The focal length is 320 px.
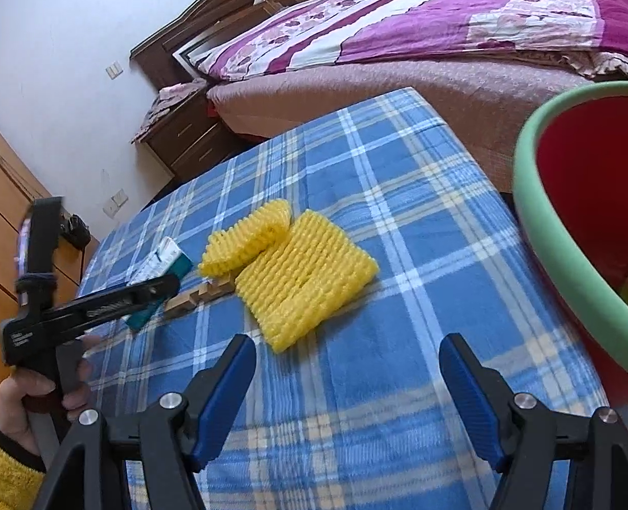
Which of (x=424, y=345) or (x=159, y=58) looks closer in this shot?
(x=424, y=345)

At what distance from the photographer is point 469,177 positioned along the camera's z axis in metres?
0.196

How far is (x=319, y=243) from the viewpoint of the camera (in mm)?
202

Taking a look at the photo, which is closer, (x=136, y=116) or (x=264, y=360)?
(x=264, y=360)

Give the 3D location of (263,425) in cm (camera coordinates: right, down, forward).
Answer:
(-3.0, 9.5, 15.5)

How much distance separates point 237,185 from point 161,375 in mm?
216

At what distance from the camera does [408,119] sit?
277mm

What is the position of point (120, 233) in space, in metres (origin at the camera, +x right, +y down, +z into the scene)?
(-0.329, -0.037, 0.458)

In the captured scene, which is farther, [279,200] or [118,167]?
[118,167]

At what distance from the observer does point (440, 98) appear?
22.24 inches

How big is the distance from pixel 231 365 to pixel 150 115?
1888mm

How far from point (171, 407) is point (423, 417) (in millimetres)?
106

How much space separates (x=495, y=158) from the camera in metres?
0.557

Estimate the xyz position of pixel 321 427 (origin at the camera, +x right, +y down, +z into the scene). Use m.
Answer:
(0.002, 0.087, 0.142)

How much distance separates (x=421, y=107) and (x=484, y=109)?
0.333 metres

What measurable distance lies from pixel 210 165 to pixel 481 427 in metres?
1.810

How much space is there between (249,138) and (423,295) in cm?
160.7

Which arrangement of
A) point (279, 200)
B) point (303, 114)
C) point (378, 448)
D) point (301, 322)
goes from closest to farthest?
point (378, 448)
point (301, 322)
point (279, 200)
point (303, 114)

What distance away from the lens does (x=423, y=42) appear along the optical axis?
0.580 m

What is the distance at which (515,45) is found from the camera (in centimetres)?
40.8

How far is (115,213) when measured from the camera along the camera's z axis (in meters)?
1.733

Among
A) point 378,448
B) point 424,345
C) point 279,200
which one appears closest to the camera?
point 378,448

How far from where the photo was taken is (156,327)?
0.831ft
